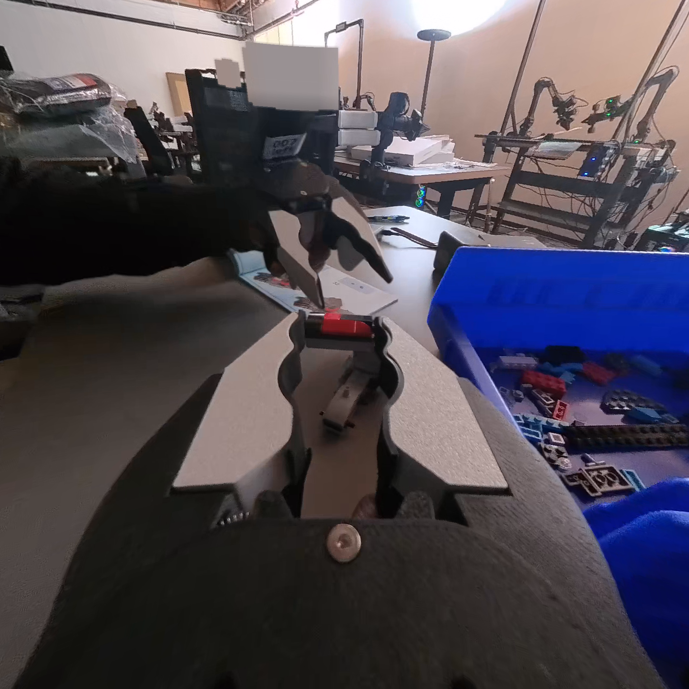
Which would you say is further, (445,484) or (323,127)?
(323,127)

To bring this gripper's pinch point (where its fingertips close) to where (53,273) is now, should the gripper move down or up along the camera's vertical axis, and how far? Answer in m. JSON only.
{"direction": "up", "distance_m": 0.064}

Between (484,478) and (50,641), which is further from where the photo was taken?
(484,478)

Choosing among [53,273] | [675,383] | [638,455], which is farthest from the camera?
[53,273]

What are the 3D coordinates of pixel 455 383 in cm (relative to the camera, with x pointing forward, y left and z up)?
(9.3, -3.6, -1.3)

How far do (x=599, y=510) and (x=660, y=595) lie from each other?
0.083ft

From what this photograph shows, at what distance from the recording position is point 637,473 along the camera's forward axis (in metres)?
0.20

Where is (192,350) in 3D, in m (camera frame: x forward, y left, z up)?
(0.289, 0.152, -0.006)

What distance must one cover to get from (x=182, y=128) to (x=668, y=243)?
15.070 ft

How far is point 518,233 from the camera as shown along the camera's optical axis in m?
3.45

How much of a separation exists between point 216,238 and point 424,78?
5.02m

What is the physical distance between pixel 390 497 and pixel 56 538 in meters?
0.19

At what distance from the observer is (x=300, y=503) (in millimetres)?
177

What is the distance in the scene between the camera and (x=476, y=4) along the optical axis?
3.21 metres

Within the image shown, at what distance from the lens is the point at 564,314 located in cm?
28.5

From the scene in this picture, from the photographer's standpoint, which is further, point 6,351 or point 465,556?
point 6,351

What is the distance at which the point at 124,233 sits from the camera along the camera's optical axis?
0.32 m

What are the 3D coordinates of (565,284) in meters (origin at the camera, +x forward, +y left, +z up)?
(0.269, -0.206, 0.056)

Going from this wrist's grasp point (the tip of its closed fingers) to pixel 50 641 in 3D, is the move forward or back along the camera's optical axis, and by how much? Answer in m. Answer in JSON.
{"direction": "back", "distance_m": 0.111}

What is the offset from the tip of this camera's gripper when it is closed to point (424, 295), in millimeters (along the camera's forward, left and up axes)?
(245, -112, 53)

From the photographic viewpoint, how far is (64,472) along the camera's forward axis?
0.615 feet

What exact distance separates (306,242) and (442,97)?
4843mm

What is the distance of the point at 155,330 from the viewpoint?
312 millimetres

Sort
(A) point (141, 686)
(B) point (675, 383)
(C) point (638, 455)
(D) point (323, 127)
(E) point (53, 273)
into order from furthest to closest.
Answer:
(D) point (323, 127), (E) point (53, 273), (B) point (675, 383), (C) point (638, 455), (A) point (141, 686)

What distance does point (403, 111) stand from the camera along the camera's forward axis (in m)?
1.23

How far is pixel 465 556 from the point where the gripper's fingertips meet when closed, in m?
0.12

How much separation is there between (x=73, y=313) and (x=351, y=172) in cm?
140.6
